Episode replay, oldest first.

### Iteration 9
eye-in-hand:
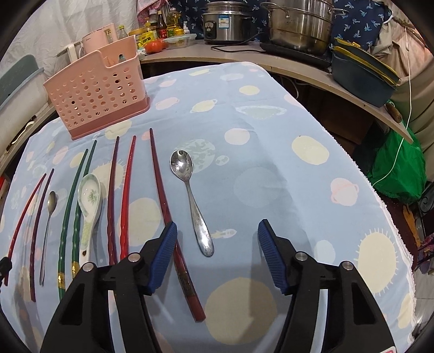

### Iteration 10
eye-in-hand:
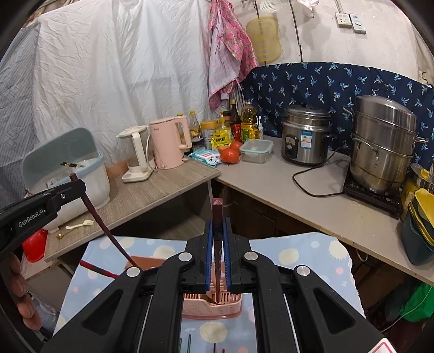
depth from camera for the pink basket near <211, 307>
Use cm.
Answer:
About 20.2 cm.
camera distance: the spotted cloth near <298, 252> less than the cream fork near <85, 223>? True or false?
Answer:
true
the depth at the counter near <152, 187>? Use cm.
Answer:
Estimated at 63.5 cm.
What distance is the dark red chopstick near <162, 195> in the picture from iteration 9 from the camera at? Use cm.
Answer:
15.6 cm, roughly.
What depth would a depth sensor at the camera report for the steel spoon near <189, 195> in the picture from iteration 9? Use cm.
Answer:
It's 15.5 cm away.
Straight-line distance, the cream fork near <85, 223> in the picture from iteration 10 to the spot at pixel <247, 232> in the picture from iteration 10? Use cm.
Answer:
I'd say 80.6 cm.
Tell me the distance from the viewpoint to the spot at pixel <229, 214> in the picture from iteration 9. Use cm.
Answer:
Roughly 14.1 cm.
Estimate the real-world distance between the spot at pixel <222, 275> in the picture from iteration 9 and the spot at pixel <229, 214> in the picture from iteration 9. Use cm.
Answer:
Best guess: 5.1 cm.
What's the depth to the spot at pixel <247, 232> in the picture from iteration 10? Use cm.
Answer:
Maybe 91.6 cm.
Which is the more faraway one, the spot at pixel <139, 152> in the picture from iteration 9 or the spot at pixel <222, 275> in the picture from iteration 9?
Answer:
The spot at pixel <139, 152> in the picture from iteration 9 lies farther out.
